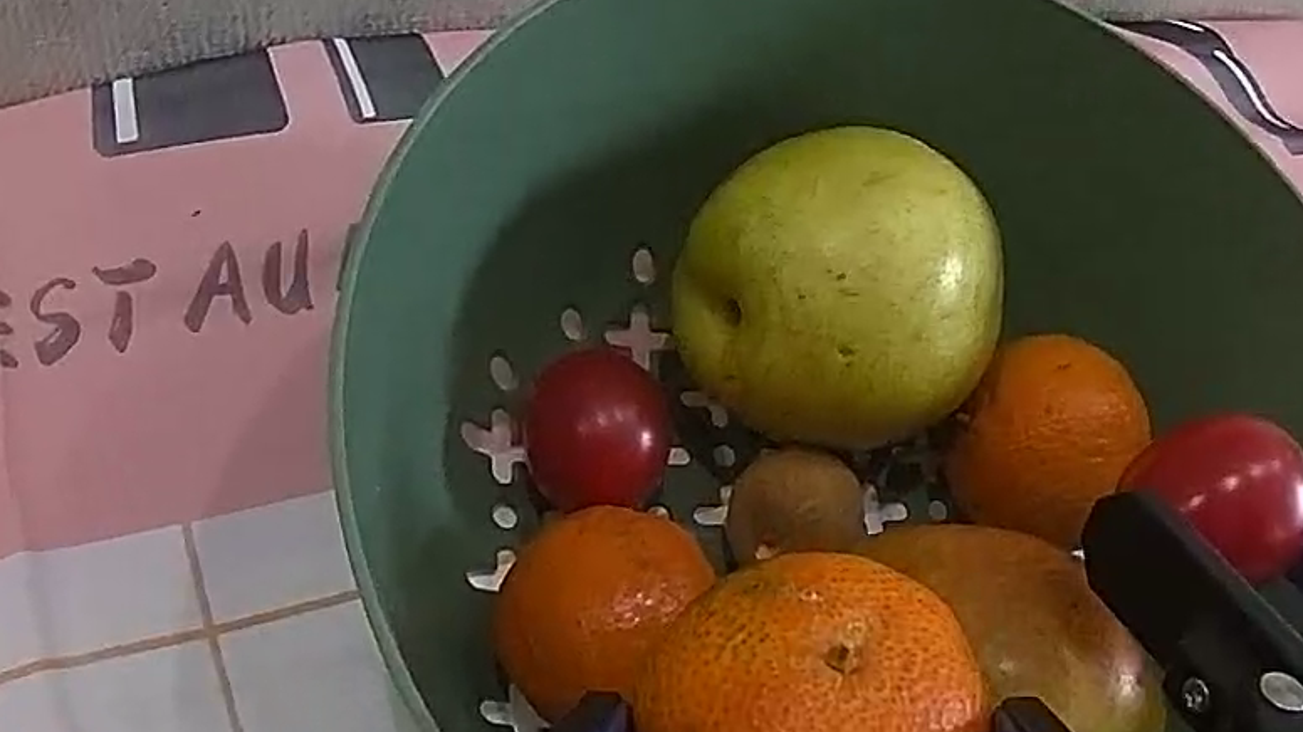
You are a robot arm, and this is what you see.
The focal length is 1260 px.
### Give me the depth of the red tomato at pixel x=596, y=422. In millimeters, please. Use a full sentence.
The camera is separated from the red tomato at pixel x=596, y=422 by 225 millimeters.

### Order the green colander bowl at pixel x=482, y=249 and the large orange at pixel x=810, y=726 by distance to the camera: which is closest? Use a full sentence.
Of the green colander bowl at pixel x=482, y=249 and the large orange at pixel x=810, y=726, the shallower in depth is the large orange.

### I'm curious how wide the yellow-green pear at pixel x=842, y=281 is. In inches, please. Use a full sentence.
For the yellow-green pear at pixel x=842, y=281, the width is 2.5 inches.

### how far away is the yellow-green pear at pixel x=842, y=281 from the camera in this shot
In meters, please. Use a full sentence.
The z-distance from the camera to the yellow-green pear at pixel x=842, y=281 is 0.221 meters.

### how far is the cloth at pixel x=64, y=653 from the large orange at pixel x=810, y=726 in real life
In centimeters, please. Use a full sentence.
The vector from the large orange at pixel x=810, y=726 to the cloth at pixel x=64, y=653 has a length of 14.7 centimeters.

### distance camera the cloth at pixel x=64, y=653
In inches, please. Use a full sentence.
From the viewpoint of this photo, the cloth at pixel x=64, y=653 is 7.5 inches away.

